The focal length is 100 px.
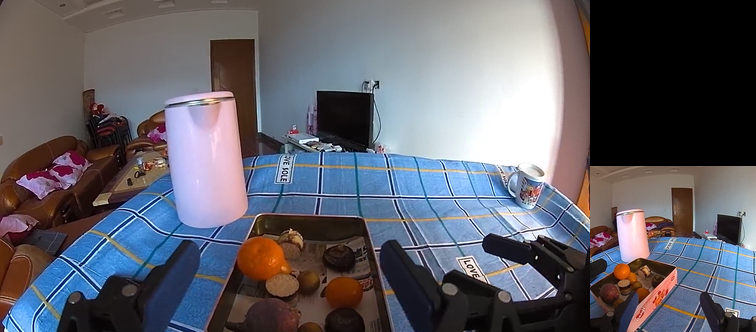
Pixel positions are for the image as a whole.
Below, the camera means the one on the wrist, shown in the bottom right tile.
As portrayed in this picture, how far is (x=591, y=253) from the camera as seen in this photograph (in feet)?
5.034

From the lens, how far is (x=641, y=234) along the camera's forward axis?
413 millimetres

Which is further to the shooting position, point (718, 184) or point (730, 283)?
point (718, 184)

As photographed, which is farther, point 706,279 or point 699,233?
point 699,233

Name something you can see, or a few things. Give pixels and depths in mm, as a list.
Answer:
- pink tin (657,298): 199 mm
- purple fruit (609,293): 178 mm
- pink kettle (632,237): 394 mm

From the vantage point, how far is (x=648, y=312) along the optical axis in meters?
0.174

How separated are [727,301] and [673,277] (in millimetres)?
150

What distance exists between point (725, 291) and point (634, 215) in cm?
39.8

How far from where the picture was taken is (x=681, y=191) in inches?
155.79

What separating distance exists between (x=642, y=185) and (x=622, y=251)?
14.348ft

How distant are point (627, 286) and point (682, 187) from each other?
4.600 m

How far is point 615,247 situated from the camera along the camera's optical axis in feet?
1.692

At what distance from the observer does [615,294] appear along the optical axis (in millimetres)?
188

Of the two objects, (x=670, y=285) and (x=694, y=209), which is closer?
(x=670, y=285)

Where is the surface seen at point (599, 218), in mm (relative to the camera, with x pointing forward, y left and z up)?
(2993, 2630, 1238)

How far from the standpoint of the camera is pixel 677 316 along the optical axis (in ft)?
0.578

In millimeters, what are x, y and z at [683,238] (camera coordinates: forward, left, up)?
(507, -49, 50)

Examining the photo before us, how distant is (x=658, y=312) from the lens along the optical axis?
18.6 centimetres
